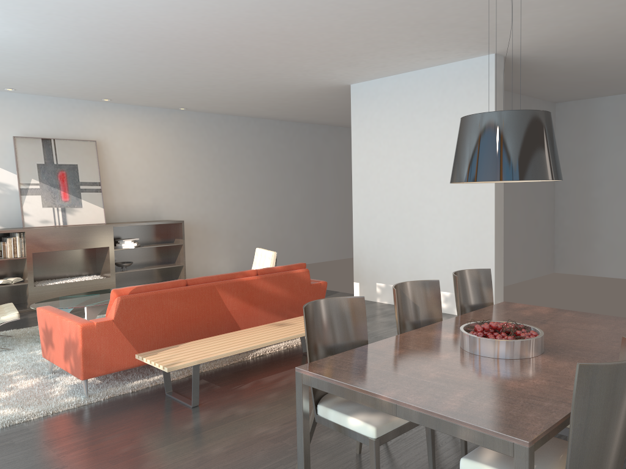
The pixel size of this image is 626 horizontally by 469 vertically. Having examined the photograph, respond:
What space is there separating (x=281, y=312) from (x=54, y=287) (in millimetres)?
4178

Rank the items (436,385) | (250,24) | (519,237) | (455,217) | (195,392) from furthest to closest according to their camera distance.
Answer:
(519,237), (455,217), (250,24), (195,392), (436,385)

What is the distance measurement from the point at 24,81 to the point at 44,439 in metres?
5.42

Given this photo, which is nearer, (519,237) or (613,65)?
(613,65)

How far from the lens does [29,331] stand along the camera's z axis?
20.7ft

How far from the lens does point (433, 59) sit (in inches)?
256

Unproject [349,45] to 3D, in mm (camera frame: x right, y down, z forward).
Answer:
(397, -1978, 5812)

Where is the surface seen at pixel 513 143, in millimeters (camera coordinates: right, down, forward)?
(972, -420, 2624)

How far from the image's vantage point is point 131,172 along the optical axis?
9.26 m

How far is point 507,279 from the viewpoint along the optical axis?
29.2 ft

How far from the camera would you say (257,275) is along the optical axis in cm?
511

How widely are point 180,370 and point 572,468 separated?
355cm

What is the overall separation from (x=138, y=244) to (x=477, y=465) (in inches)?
300

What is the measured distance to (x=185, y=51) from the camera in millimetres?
5921

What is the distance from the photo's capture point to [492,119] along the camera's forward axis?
267 centimetres

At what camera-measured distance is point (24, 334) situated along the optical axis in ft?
20.2

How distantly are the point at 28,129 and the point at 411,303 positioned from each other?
6985 millimetres

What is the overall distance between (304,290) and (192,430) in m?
2.18

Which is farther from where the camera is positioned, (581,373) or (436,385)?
(436,385)

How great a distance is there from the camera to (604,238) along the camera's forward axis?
952 cm

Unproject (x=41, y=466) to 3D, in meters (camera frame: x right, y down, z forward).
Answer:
(-1.58, 1.39, 3.17)

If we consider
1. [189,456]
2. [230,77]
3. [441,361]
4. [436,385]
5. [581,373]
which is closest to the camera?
[581,373]
